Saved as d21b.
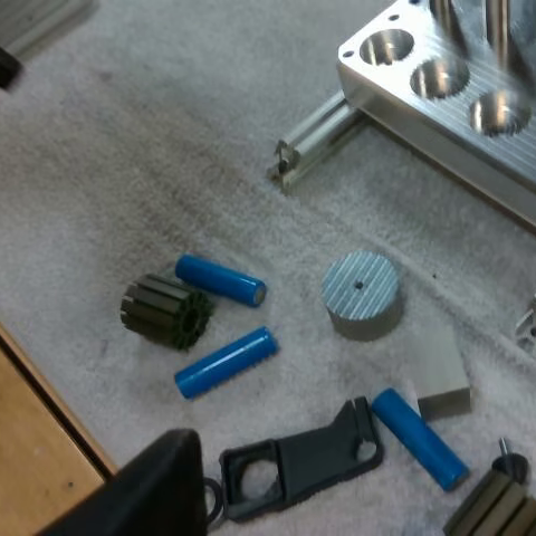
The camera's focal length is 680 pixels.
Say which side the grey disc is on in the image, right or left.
Right.

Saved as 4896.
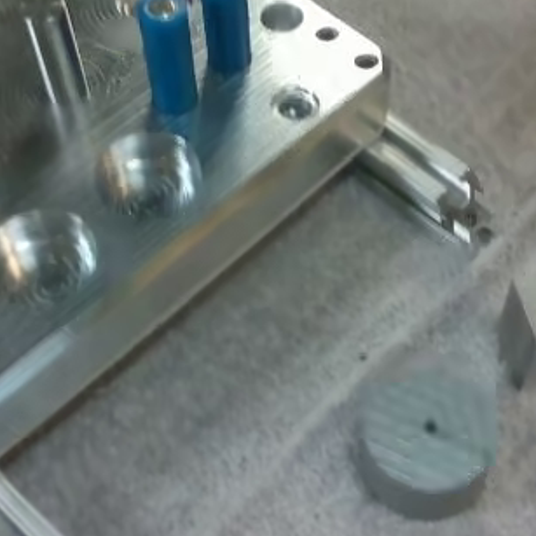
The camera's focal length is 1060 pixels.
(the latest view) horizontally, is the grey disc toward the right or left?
Right.

